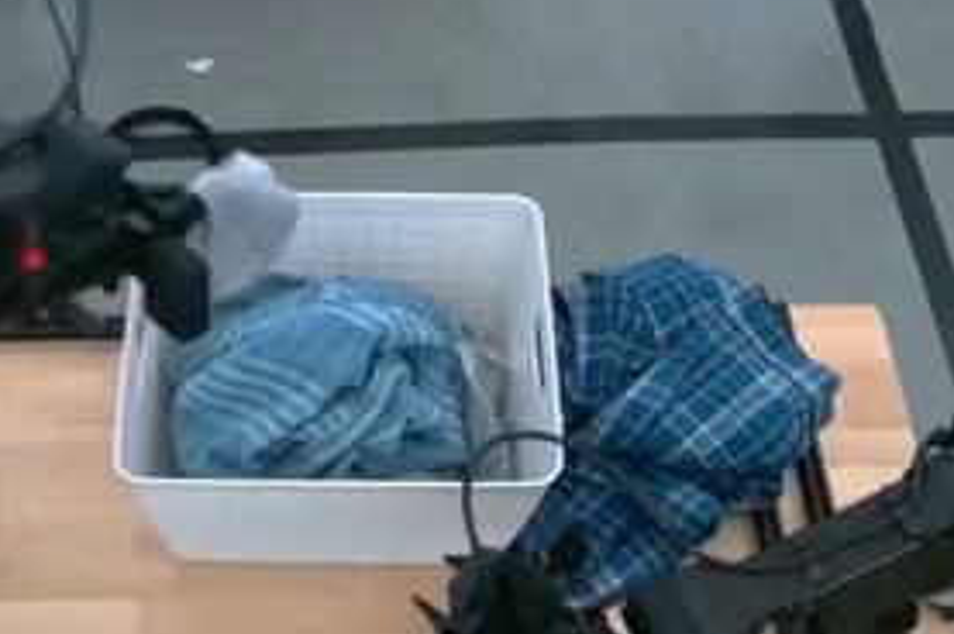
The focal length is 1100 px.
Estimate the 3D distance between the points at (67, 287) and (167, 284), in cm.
6.9
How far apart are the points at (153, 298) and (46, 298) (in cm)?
6.6
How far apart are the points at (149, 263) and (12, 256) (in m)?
0.086
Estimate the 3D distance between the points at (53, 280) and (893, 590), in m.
0.670
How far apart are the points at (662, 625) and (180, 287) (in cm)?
37.3
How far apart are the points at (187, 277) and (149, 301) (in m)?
0.044
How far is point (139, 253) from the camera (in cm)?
71.3
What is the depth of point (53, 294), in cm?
68.7
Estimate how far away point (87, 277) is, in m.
0.699
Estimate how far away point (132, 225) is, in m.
0.700
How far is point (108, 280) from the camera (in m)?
0.717
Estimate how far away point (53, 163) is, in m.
0.669
